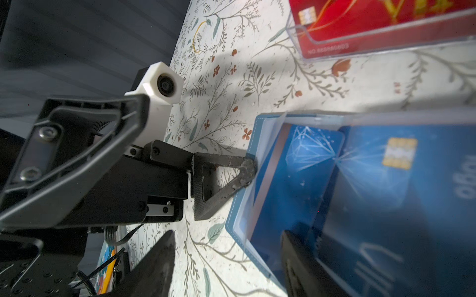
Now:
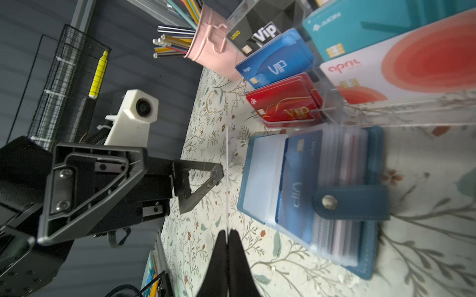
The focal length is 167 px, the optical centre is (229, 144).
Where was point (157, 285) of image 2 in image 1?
[114, 265]
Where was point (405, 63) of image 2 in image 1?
out of view
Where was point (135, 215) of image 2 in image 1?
moved
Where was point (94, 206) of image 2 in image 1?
moved
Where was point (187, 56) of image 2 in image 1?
out of view
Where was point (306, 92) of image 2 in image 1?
out of view
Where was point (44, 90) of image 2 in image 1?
out of view
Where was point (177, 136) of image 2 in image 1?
hidden
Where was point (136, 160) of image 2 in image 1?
moved
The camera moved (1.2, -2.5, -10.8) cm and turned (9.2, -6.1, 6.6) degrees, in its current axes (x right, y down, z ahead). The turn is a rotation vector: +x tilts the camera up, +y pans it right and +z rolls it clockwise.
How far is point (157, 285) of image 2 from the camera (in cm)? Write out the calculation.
In image 1: (114, 265)
Lens distortion: small, but non-square pixels can throw off triangulation
Depth by eye ≈ 46.1 cm
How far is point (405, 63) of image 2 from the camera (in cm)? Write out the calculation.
In image 1: out of view, so can't triangulate
Depth by eye ≈ 9.9 cm
